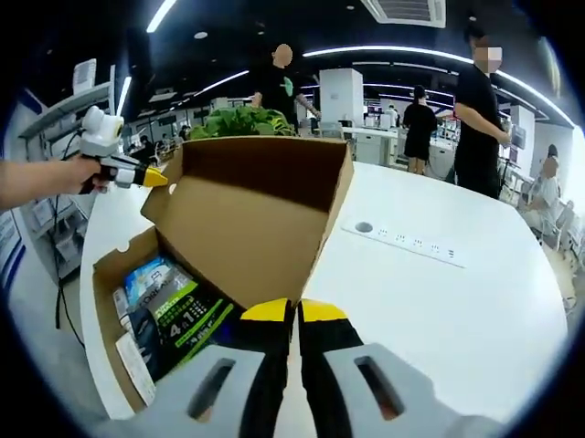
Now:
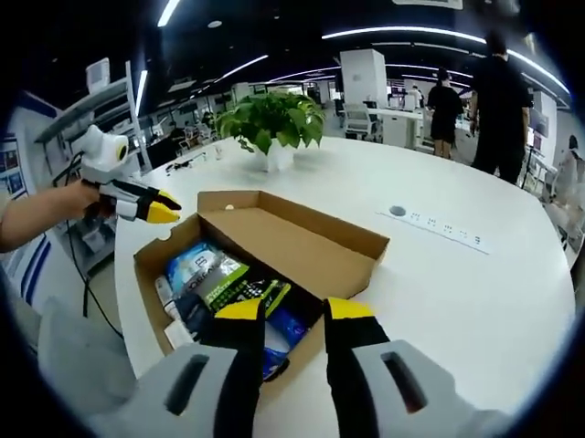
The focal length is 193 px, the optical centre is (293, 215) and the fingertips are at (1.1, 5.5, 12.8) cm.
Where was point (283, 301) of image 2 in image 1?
[224, 321]
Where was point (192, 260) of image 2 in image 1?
[148, 274]
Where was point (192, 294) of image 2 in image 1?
[144, 308]
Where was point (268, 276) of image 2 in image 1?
[214, 294]
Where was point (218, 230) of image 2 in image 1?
[171, 245]
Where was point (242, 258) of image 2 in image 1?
[192, 275]
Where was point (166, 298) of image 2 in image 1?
[122, 312]
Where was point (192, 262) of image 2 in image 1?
[148, 276]
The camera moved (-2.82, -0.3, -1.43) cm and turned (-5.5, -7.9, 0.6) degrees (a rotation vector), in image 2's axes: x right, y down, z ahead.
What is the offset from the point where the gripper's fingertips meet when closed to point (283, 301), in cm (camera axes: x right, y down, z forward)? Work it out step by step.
Match in image 1: (224, 321)
Lens distortion: too large to triangulate
Depth ≈ 19.3 cm
Right of the camera ≈ -1.1 cm
Down from the camera ≈ 9.2 cm
Offset = (right, down, depth) − fingertips = (-1.1, 9.2, 19.3) − (1.1, 5.5, 12.8) = (-2.2, 3.7, 6.5) cm
Would closing now pinch that exact spot? no
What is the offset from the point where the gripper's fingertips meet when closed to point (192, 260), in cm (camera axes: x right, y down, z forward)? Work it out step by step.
Match in image 1: (148, 274)
Lens distortion: too large to triangulate
Depth ≈ 30.3 cm
Right of the camera ≈ -17.9 cm
Down from the camera ≈ 8.0 cm
Offset = (right, down, depth) − fingertips = (-17.9, 8.0, 30.3) − (1.1, 5.5, 12.8) = (-19.0, 2.5, 17.5) cm
Would closing now pinch that exact spot? no
